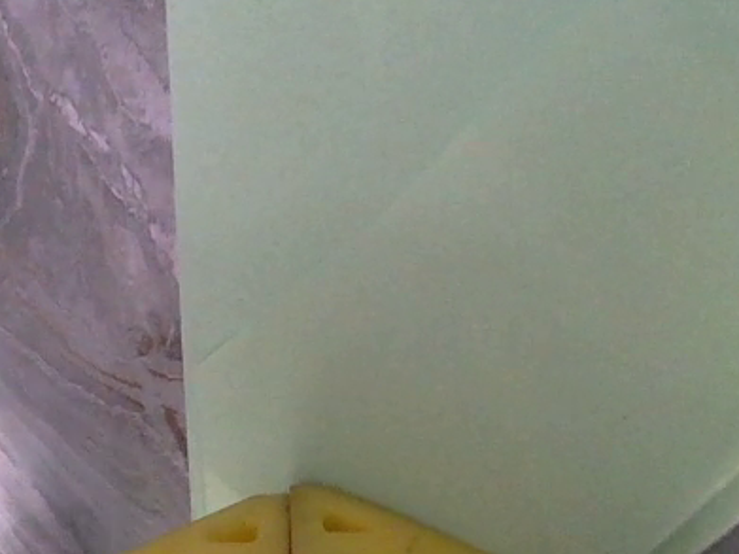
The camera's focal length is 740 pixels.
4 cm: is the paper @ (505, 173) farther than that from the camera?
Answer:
Yes.
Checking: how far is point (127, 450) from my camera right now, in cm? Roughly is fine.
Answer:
12 cm.
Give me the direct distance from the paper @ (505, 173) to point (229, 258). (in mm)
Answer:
41 mm.
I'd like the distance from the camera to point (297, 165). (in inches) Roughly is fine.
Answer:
3 in.
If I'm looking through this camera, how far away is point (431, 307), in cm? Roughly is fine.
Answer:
7 cm.
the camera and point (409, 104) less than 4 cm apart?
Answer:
No.
